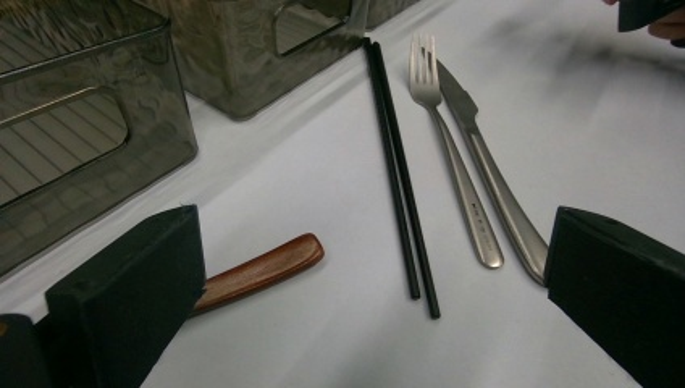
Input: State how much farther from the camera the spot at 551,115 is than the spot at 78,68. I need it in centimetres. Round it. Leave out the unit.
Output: 14
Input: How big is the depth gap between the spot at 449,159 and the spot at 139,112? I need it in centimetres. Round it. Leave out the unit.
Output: 6
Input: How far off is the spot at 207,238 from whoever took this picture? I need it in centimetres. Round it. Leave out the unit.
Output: 17
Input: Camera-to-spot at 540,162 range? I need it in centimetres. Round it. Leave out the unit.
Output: 23
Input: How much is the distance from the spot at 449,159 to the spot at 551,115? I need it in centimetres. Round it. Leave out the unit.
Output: 11
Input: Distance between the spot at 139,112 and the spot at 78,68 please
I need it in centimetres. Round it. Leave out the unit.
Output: 3
